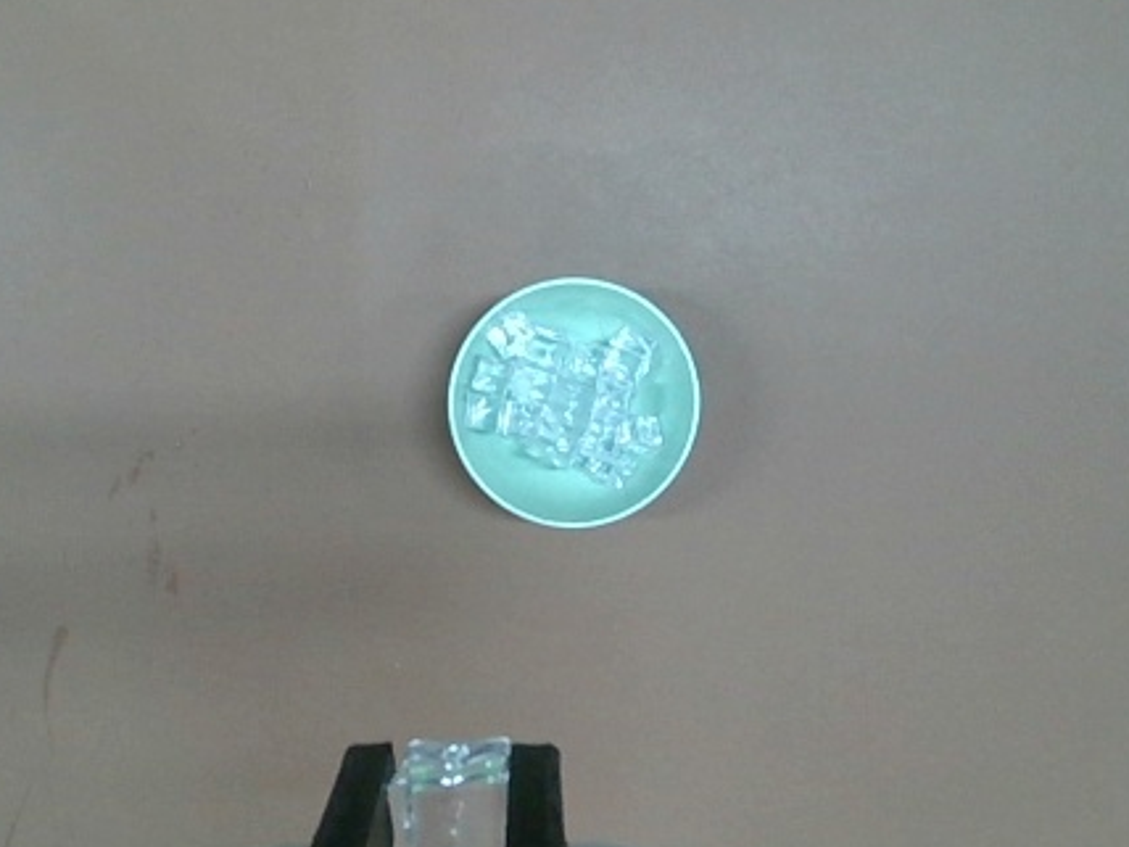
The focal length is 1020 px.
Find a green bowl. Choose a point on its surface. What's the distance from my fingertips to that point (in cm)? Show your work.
Where the fingertips would meet: pixel (450, 800), depth ≈ 16.4 cm
Green bowl: pixel (478, 460), depth ≈ 56.4 cm
Ahead = object depth - fingertip depth = 56.4 - 16.4 = 40.0 cm
Right of the fingertips ≈ -1.1 cm
Down from the fingertips ≈ -4.2 cm
Distance = sqrt(ahead^2 + right^2 + down^2) = sqrt(40.0^2 + (-1.1)^2 + (-4.2)^2) = 40.2 cm
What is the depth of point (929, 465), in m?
0.601
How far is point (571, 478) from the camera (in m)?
0.579
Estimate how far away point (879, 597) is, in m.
0.613
